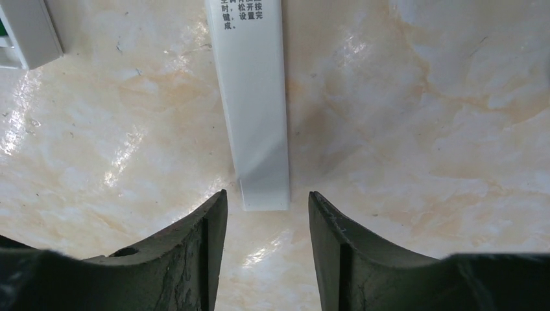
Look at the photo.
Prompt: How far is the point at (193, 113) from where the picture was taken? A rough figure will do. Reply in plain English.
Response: Seen from the camera, the point at (193, 113) lies at a depth of 13 centimetres.

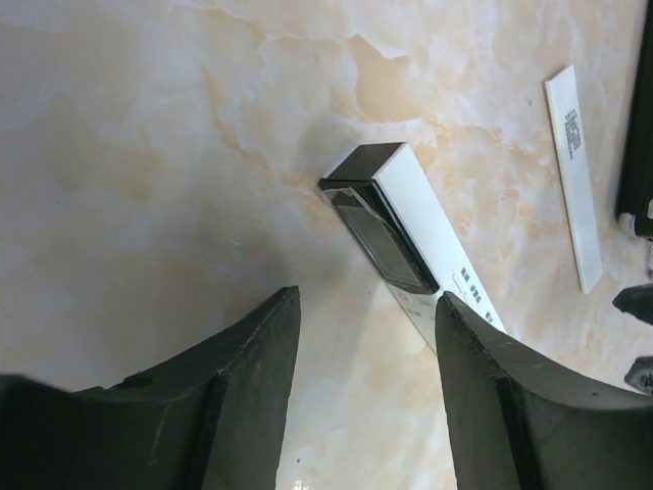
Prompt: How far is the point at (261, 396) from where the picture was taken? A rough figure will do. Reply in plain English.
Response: Seen from the camera, the point at (261, 396) lies at a depth of 10 centimetres.

